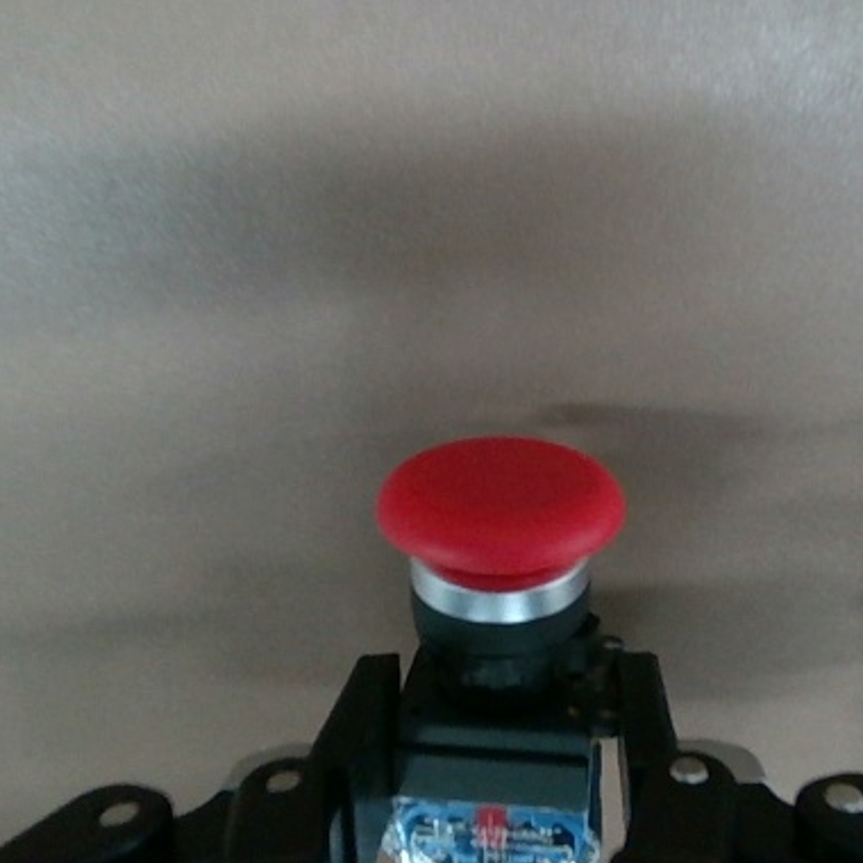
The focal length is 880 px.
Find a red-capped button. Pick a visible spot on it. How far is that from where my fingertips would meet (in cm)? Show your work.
Where the fingertips would meet: pixel (506, 700), depth ≈ 16.4 cm
Red-capped button: pixel (500, 514), depth ≈ 13.6 cm
Forward = object depth - fingertip depth = 13.6 - 16.4 = -2.8 cm
Right of the fingertips ≈ 0.1 cm
Down from the fingertips ≈ -3.9 cm
Distance = √(forward² + right² + down²) = √((-2.8)² + 0.1² + (-3.9)²) = 4.8 cm
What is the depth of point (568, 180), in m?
0.155
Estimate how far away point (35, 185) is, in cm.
16.3
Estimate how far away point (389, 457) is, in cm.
17.2
